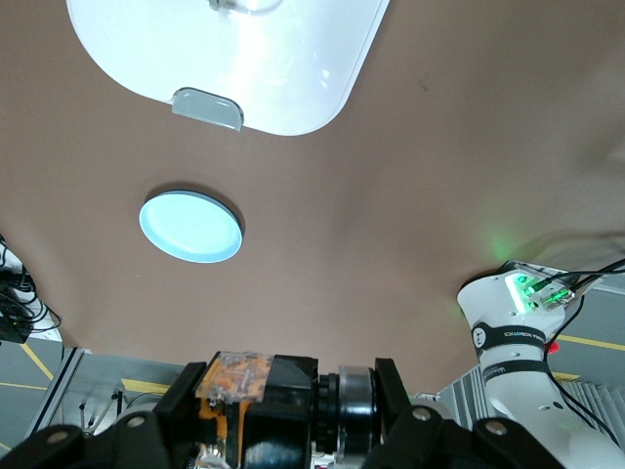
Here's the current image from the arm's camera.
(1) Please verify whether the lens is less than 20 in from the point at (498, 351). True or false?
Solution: false
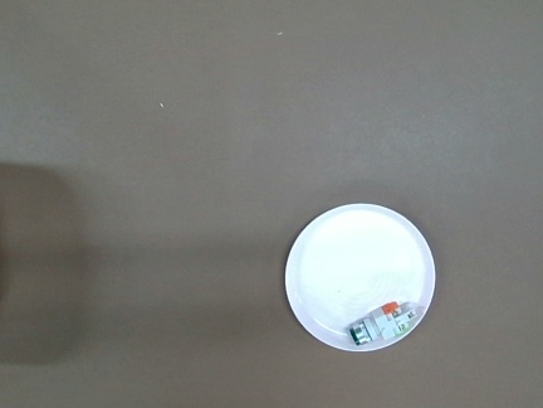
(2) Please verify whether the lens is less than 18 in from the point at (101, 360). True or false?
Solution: false
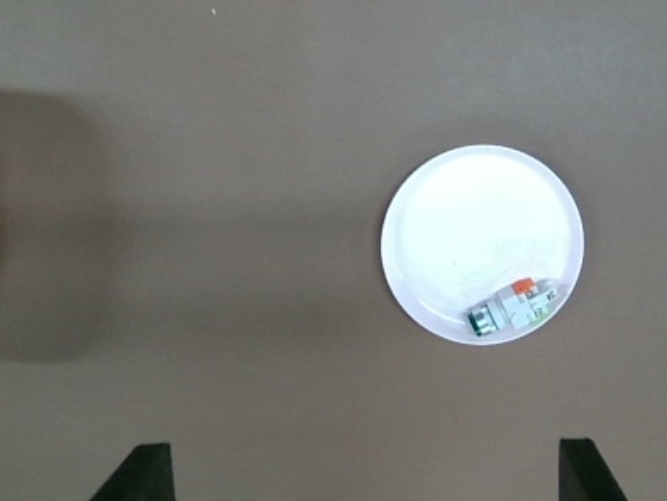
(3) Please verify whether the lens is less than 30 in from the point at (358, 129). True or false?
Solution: true
